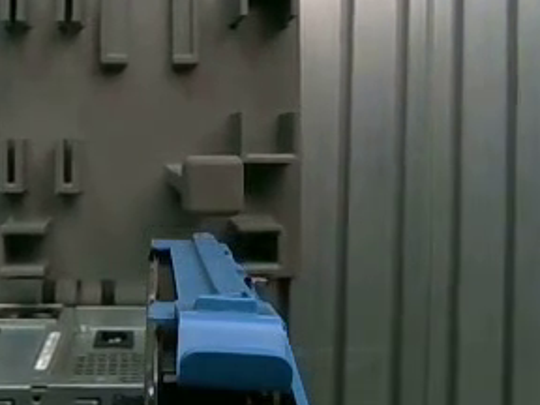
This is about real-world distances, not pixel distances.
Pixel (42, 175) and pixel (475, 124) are 303 mm apart.
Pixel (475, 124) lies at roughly 543 mm from the camera.
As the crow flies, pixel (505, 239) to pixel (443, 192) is 56 mm.
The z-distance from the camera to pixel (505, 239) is 553 mm.
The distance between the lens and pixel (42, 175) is 476 mm.
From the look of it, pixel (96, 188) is 486 mm from the camera.
